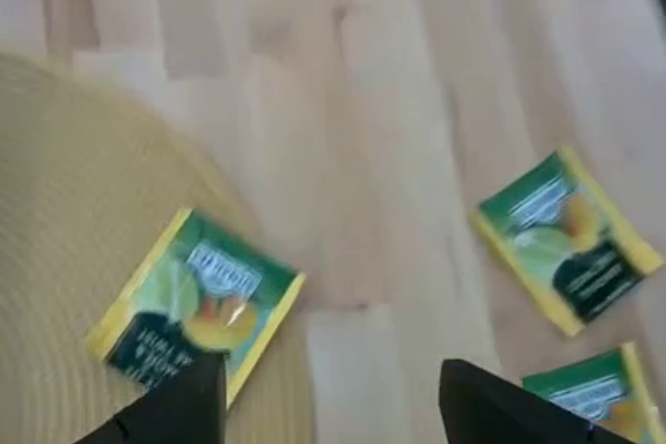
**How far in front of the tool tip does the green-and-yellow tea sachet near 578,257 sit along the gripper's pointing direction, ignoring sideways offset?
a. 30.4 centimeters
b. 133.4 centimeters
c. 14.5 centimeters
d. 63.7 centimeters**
c.

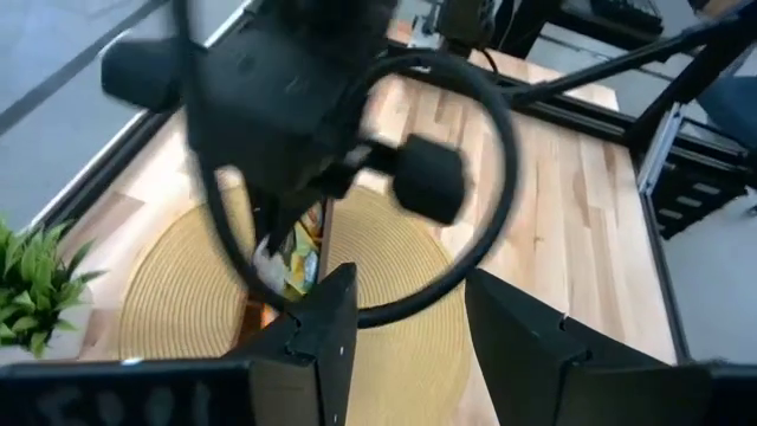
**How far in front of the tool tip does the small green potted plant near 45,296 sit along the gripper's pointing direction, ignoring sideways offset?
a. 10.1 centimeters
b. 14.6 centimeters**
b.

